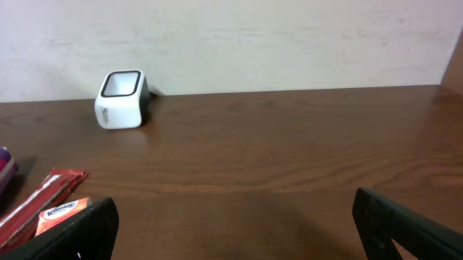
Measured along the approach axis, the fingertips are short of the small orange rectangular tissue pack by 125 mm.
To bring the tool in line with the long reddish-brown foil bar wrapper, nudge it left.
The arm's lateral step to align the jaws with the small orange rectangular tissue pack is 197 mm left.
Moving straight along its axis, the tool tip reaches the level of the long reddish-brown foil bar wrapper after 122 mm.
